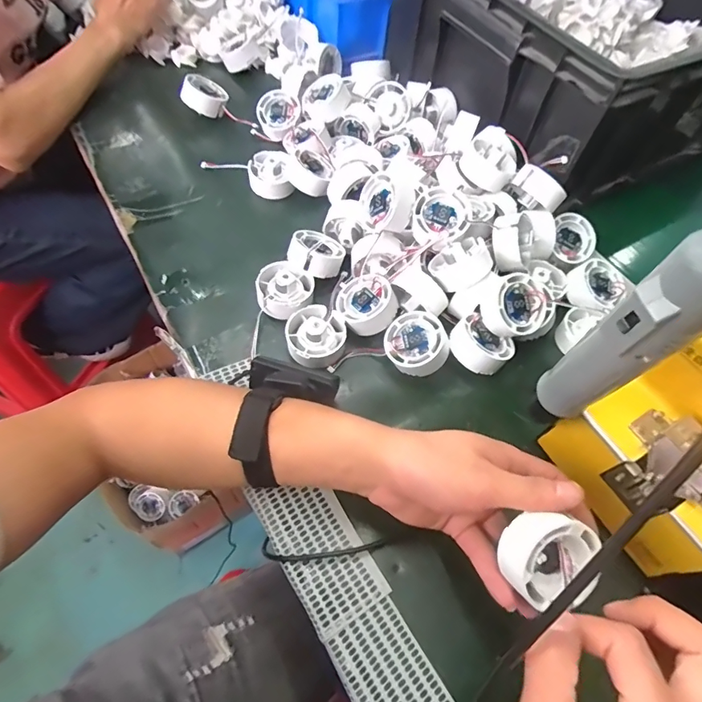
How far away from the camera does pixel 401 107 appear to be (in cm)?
53.5

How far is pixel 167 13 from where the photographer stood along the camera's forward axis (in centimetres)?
62.9

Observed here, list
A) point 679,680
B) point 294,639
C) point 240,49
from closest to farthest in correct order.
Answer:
point 679,680, point 294,639, point 240,49

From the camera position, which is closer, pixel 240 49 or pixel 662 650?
pixel 662 650

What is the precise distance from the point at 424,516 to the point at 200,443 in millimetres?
167

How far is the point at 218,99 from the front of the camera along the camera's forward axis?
0.562m

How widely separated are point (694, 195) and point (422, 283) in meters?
0.630

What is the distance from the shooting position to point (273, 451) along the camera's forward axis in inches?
11.95

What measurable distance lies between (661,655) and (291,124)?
58.3 cm

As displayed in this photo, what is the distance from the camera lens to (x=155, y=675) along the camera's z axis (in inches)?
16.15

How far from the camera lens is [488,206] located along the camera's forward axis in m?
0.454

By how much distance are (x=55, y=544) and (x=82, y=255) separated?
26.16 inches

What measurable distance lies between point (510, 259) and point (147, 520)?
2.602 feet

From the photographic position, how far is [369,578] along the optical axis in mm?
320

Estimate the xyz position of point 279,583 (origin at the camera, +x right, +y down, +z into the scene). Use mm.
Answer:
(-77, 253, 488)

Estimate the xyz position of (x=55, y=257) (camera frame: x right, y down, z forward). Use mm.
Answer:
(-508, -161, 773)

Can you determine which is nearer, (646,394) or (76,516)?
(646,394)

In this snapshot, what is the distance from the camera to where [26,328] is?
0.882 m

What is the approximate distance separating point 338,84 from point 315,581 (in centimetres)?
51.8

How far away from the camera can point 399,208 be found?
404 mm

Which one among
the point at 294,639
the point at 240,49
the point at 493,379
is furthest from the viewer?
the point at 240,49

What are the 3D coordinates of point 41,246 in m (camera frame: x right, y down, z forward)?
(-0.516, -0.173, 0.749)

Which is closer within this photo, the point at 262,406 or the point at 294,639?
the point at 262,406
